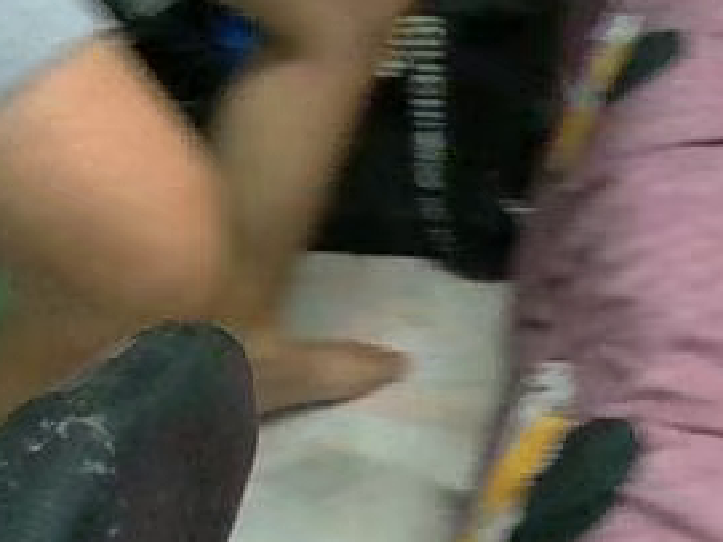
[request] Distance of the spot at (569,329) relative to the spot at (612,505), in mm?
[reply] 180 mm
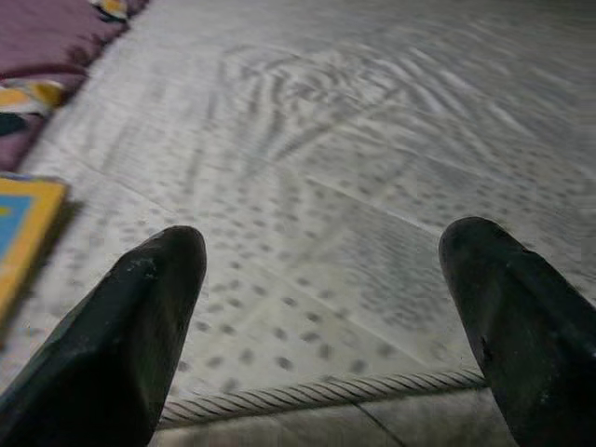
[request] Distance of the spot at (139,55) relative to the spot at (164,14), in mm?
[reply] 279 mm
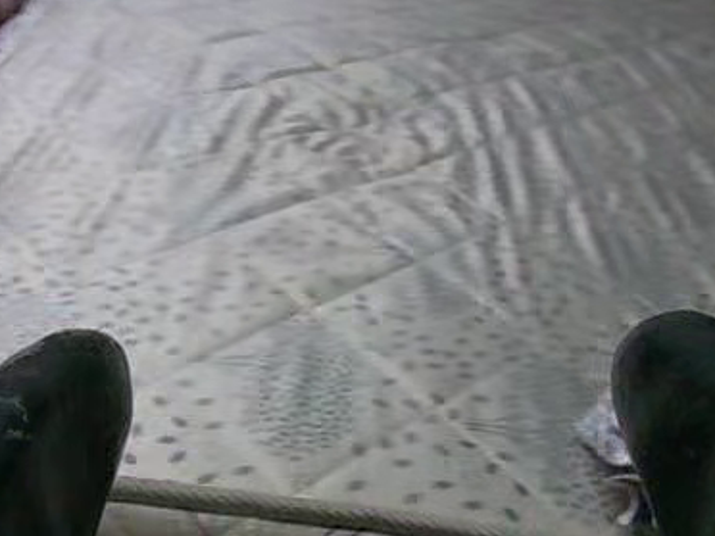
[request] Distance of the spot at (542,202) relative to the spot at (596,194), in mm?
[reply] 54 mm
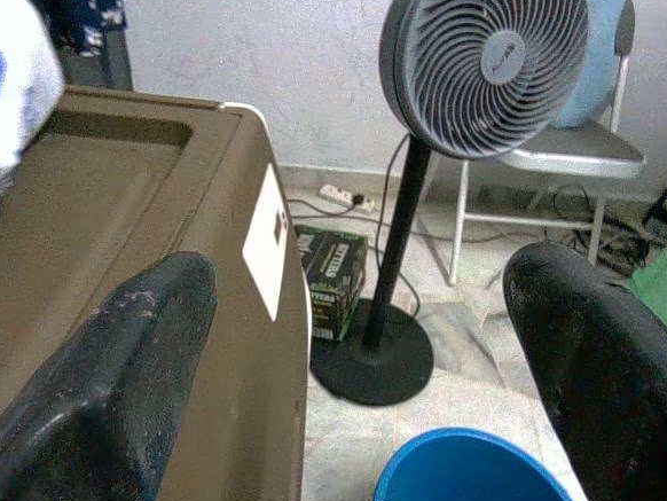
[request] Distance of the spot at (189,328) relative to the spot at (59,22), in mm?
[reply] 861 mm
